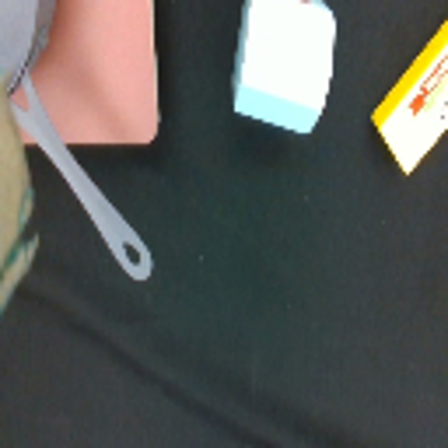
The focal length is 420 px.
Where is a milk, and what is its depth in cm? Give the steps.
Position in the image: (285, 64)
Endpoints: (235, 59), (329, 68)
Size in the image = sqrt((329 - 235)**2 + (68 - 59)**2) = 94 px
Real size ~ 5.4 cm
Distance = focal length * real size / size in the image = 420 * 5.4 / 94 = 24.1 cm
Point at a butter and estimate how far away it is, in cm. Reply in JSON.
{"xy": [418, 99], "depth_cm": 29.6}
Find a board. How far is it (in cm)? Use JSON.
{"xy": [96, 71], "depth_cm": 27.0}
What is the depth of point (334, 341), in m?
0.38
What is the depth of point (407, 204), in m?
0.34
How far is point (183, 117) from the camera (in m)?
0.31
